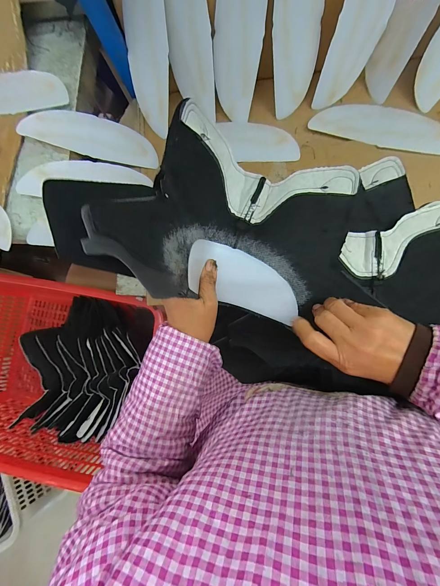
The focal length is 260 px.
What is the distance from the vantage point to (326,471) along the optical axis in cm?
19.1

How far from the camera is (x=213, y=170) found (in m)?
0.305

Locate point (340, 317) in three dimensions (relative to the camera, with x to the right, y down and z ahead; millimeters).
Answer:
(126, 25, 271)

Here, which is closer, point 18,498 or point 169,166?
point 169,166

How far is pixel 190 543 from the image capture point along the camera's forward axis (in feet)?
0.519

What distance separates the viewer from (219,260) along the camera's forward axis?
0.333 metres

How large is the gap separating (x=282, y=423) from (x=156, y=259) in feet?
0.638

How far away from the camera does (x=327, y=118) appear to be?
0.424 m

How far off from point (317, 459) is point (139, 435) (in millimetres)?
192

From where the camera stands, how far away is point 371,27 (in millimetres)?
369

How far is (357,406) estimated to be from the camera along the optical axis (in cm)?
24.8

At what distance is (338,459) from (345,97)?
527mm

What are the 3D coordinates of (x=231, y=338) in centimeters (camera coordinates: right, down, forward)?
(1.9, 7.1, 40.8)

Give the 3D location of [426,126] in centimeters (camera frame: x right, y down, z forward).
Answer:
(32.7, -26.4, 41.1)

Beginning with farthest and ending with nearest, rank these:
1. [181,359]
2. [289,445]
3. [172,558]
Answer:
[181,359], [289,445], [172,558]

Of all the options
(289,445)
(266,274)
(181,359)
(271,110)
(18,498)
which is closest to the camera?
(289,445)

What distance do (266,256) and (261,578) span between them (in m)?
0.282

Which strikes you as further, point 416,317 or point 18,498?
point 18,498

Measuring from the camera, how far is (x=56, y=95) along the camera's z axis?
44.5 cm

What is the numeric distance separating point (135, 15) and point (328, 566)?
2.018 ft

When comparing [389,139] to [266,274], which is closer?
[266,274]

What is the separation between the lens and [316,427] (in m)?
0.232

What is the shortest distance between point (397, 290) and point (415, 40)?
1.159ft
